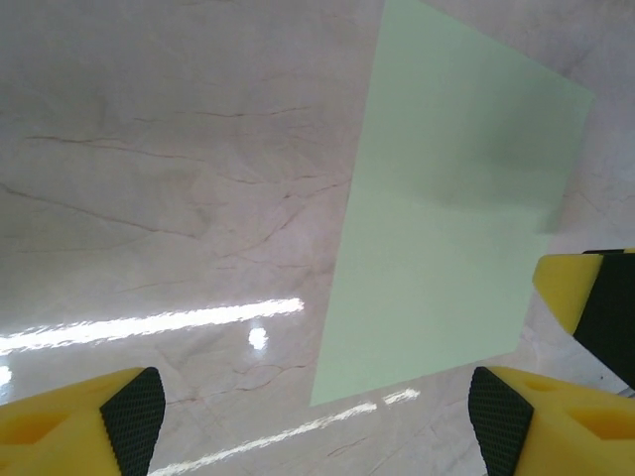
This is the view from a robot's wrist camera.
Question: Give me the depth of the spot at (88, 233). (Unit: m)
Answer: 0.12 m or so.

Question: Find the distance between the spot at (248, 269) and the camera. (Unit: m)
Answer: Roughly 0.15 m.

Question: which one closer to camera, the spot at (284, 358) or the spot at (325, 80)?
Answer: The spot at (325, 80) is in front.

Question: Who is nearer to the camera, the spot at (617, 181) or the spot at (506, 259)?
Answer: That's the spot at (506, 259).

